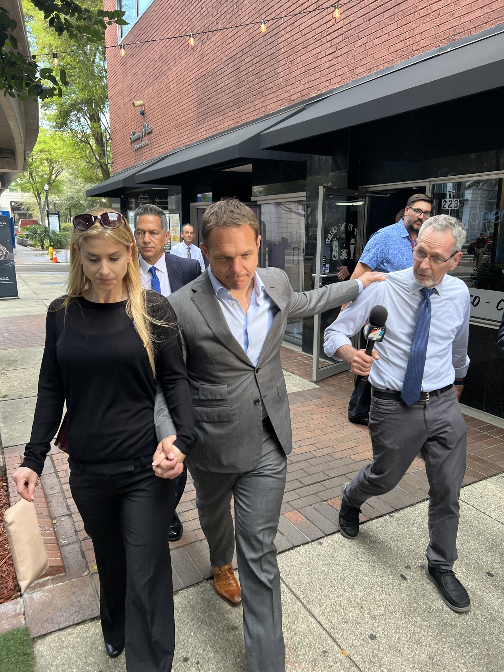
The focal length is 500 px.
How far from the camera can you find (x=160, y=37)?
1280 cm

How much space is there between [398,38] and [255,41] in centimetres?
373

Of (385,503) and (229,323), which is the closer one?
(229,323)

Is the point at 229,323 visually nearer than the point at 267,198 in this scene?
Yes

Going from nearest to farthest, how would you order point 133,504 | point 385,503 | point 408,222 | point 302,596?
point 133,504, point 302,596, point 385,503, point 408,222

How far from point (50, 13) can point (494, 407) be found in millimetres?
5552

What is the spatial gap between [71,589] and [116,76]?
1788 cm

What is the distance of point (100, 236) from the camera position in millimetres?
1964

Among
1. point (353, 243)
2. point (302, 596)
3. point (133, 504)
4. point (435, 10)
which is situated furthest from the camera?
point (353, 243)

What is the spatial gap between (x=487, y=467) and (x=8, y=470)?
4.13 metres

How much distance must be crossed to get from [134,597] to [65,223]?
206ft

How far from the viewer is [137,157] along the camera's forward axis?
52.3 feet

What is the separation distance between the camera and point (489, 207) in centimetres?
536

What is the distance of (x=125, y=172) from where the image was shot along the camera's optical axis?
16.4 metres

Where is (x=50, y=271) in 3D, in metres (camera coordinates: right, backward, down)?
(-9.82, -24.23, -3.14)

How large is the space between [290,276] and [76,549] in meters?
6.85

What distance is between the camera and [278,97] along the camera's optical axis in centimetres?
833

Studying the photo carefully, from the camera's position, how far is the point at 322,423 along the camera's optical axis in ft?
17.6

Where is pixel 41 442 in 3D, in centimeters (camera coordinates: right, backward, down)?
(-88, -209, 45)

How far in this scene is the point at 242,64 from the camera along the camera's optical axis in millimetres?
9320

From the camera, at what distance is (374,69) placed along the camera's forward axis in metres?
6.34

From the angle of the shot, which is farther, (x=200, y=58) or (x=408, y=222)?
(x=200, y=58)

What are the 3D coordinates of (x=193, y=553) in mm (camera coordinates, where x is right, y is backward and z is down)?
(-374, -3150, 1380)
